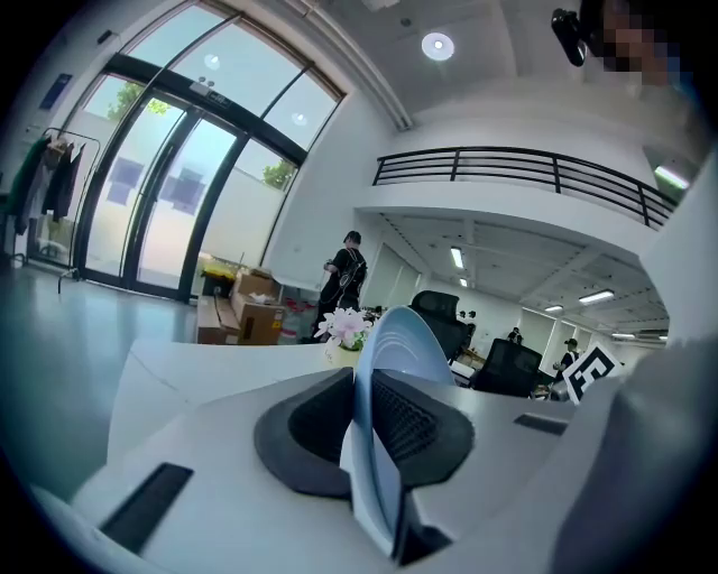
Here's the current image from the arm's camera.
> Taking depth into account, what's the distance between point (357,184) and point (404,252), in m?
Roughly 2.420 metres.
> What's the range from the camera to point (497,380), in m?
Roughly 1.110 metres.
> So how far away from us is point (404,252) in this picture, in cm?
Roughly 469.8 centimetres.
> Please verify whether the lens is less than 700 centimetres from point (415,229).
Yes.
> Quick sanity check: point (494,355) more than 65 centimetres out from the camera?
Yes.
